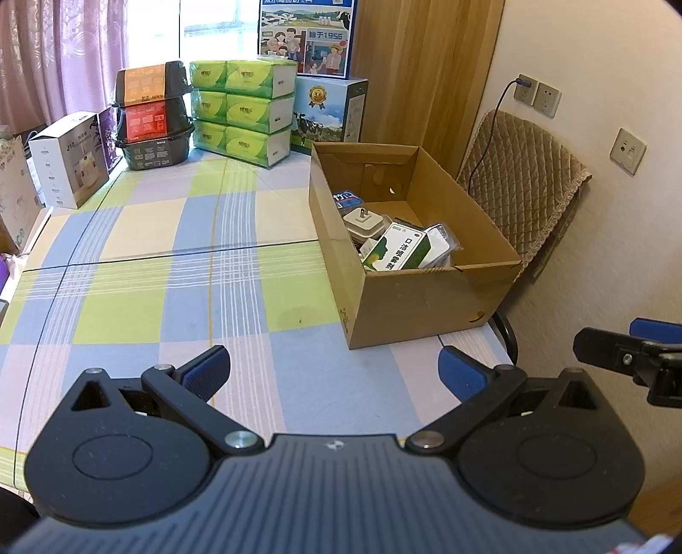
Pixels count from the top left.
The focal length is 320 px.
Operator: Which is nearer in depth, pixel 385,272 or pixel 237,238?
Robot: pixel 385,272
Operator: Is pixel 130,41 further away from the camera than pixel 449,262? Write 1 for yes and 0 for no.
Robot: 1
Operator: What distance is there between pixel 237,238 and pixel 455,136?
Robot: around 0.873 m
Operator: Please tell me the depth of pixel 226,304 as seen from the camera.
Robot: around 0.422 m
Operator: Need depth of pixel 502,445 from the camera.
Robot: around 0.052 m
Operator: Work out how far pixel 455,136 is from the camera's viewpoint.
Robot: around 1.001 m
